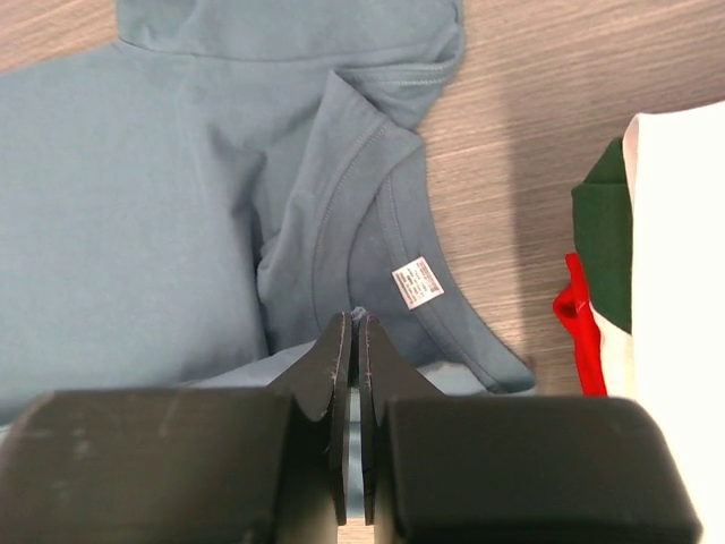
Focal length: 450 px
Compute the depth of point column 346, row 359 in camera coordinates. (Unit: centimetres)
about 10.4 centimetres
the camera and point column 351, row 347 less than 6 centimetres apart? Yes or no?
no
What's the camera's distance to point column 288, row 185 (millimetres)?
about 291 millimetres
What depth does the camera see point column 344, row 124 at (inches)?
about 10.2 inches
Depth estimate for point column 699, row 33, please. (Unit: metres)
about 0.232 metres
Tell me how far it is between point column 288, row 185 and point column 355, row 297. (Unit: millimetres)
about 86 millimetres
